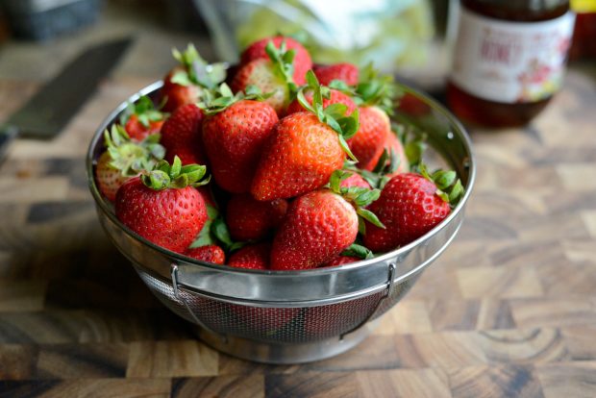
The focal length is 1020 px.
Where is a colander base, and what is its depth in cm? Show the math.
Position in the image: (284, 348)
Opposite edges: (207, 344), (366, 336)
Span in the image = √((366 - 207)² + (344 - 336)²) = 159 px
True span ≈ 9.0 cm
Distance = focal length × true span / span in the image = 1020 × 9.0 / 159 = 57.7 cm
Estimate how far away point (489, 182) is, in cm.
72.8
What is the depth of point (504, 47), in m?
0.745
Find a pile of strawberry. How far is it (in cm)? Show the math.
Position in the image: (271, 163)
Opposite edges: (107, 149), (459, 181)
Span in the image = √((459 - 107)² + (181 - 149)²) = 353 px
True span ≈ 18.6 cm
Distance = focal length × true span / span in the image = 1020 × 18.6 / 353 = 53.7 cm
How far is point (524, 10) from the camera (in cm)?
73.0
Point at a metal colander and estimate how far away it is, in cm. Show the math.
Position in the image: (291, 295)
Opposite edges: (161, 301), (459, 226)
Span in the image = √((459 - 161)² + (301 - 226)²) = 307 px
True span ≈ 16.0 cm
Distance = focal length × true span / span in the image = 1020 × 16.0 / 307 = 53.2 cm
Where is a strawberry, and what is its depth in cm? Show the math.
Position in the image: (304, 149)
Opposite edges: (262, 199), (340, 104)
Span in the image = √((340 - 262)² + (199 - 104)²) = 123 px
True span ≈ 6.2 cm
Distance = focal length × true span / span in the image = 1020 × 6.2 / 123 = 51.4 cm
